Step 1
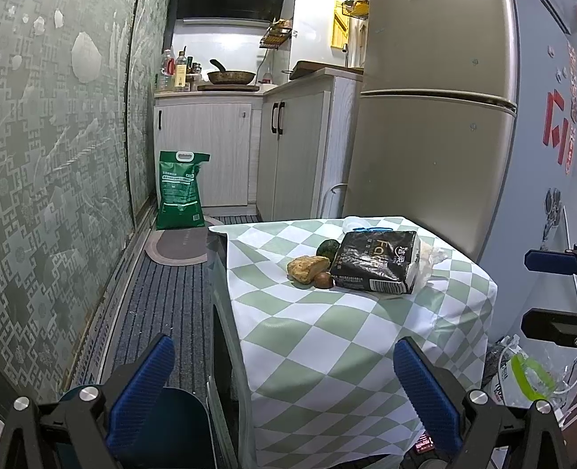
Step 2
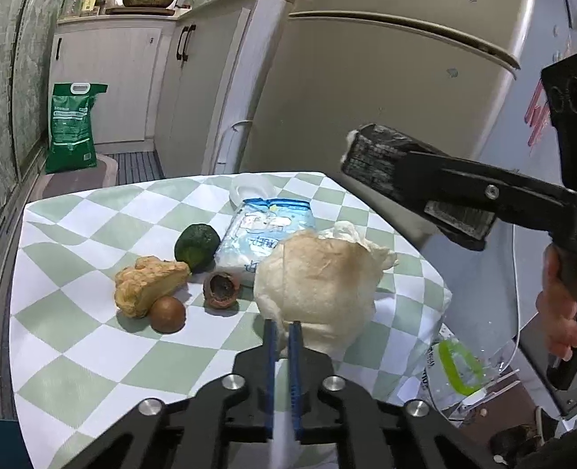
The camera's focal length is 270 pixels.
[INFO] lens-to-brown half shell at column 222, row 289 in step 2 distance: 14.6 centimetres
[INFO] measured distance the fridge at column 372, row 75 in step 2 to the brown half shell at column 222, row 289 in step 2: 28.9 centimetres
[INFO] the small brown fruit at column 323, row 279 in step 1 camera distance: 24.9 centimetres
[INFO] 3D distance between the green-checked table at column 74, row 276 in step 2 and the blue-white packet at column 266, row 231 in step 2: 11.7 centimetres
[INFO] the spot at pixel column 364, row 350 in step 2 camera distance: 13.9 centimetres
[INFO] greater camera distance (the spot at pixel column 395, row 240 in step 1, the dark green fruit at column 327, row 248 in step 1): the dark green fruit at column 327, row 248 in step 1
